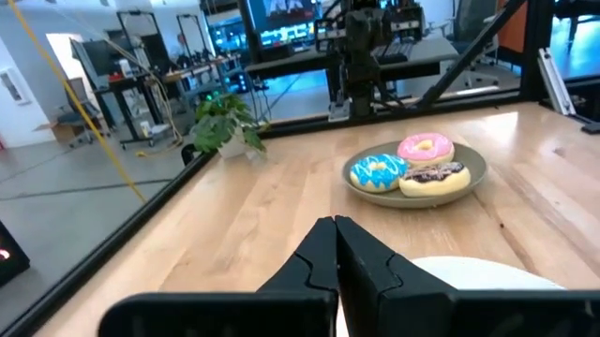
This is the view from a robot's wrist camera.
**Given the gripper's current pointing direction, how far ahead of the fingertips is the blue sprinkled donut at (378, 171)? In cm, please.**
Still 30.1cm.

**Should the TCP slide left or right to align with the blue sprinkled donut at (378, 171)?**
I'd say right.

